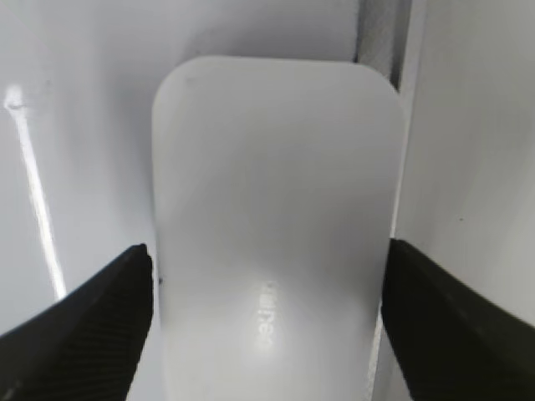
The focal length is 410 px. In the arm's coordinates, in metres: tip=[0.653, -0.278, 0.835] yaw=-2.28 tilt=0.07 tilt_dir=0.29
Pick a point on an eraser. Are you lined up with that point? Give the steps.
Eraser: at (272, 209)
Going straight down, the gripper lands at: (265, 271)
Gap right in the image ≈ 0.002 m
Gap up in the image ≈ 0.024 m
Image right, in the arm's axes = (cos(yaw), sin(yaw)) = (cos(-2.28), sin(-2.28)) = (-0.651, -0.759)
Image up, in the arm's axes = (-sin(yaw), cos(yaw)) = (0.759, -0.651)
Move = gap right · image right + gap up · image up = 0.002 · (-0.651, -0.759) + 0.024 · (0.759, -0.651) = (0.017, -0.017) m
New position = tip + move = (0.653, -0.278) + (0.017, -0.017) = (0.670, -0.295) m
Length of the move = √(0.017² + (-0.017)²) = 0.024 m
Lined up (within 0.02 m)? 0.024 ≥ 0.02, so no
